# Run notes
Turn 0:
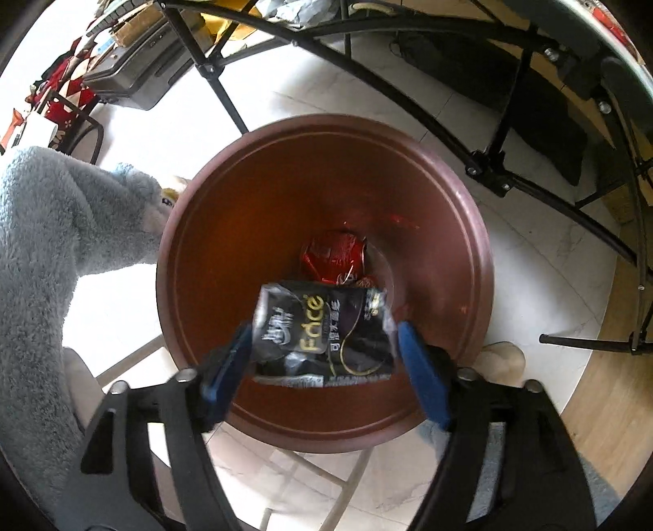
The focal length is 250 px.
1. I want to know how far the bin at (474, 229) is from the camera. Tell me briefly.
It's about 157 mm away.
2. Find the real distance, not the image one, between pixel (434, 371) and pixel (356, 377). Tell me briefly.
It comes to 35 mm.
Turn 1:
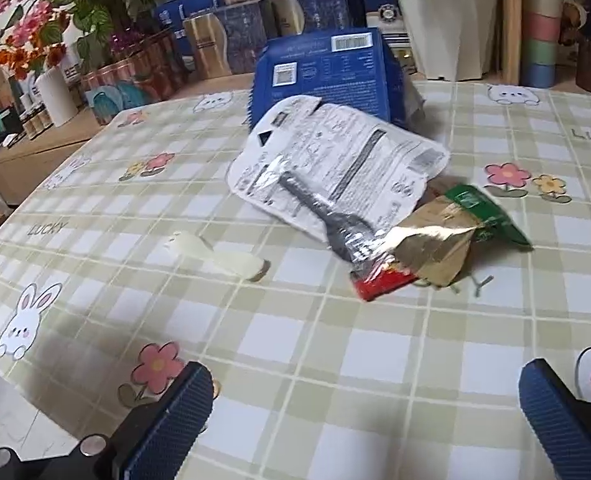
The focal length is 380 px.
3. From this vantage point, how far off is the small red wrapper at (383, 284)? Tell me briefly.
It's 232 mm away.
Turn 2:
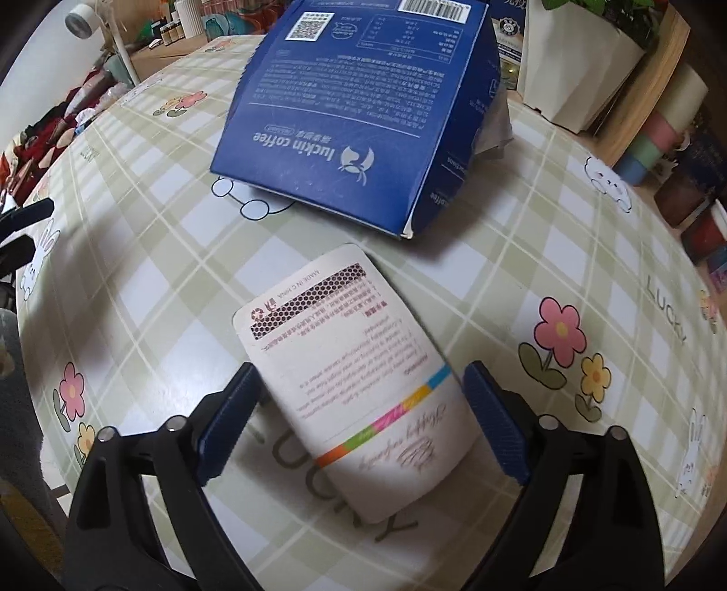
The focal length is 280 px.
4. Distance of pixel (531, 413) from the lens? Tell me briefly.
About 71 mm.
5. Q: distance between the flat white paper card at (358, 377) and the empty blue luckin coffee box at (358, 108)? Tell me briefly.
approx 117 mm
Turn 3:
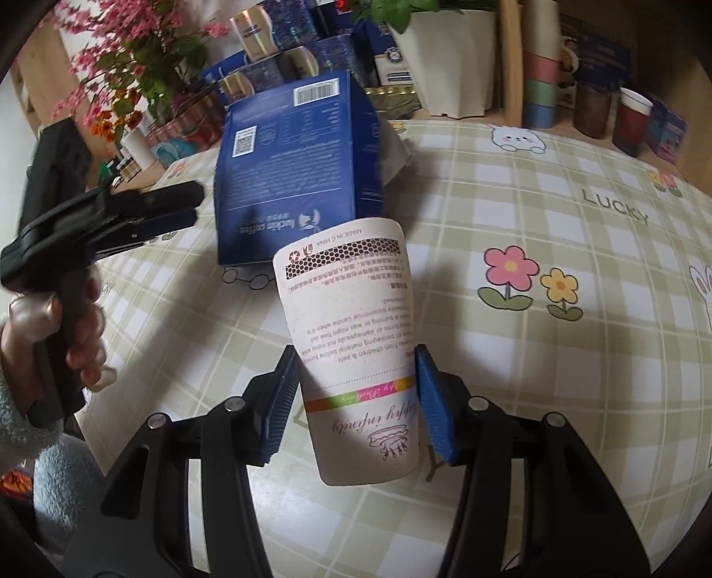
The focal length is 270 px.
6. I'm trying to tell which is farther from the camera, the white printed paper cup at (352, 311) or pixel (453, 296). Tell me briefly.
Pixel (453, 296) is further away.
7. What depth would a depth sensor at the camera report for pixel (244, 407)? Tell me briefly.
Approximately 75 mm.
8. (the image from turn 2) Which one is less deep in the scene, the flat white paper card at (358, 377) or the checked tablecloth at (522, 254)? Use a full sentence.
The flat white paper card is closer to the camera.
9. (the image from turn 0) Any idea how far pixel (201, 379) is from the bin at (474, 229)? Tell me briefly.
Looks like 182 mm.
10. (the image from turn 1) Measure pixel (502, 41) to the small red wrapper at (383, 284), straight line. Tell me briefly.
About 509 mm.
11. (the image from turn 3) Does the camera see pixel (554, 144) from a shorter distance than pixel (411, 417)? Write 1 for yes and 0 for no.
0
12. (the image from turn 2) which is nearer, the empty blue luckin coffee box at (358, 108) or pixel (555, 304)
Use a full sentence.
The empty blue luckin coffee box at (358, 108) is nearer the lens.
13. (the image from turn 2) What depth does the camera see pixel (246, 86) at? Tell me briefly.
Close to 117 mm.
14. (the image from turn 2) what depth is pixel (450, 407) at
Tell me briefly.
I'd say 107 mm.
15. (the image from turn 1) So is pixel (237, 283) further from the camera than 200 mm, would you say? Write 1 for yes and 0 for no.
1
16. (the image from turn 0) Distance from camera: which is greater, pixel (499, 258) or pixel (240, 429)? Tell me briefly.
The more distant is pixel (499, 258).
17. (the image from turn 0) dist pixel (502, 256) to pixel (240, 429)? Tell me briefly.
approx 568 mm
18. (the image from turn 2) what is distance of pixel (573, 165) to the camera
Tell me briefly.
Approximately 192 mm.
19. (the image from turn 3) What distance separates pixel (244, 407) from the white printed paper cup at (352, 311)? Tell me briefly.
Somewhere around 53 mm.
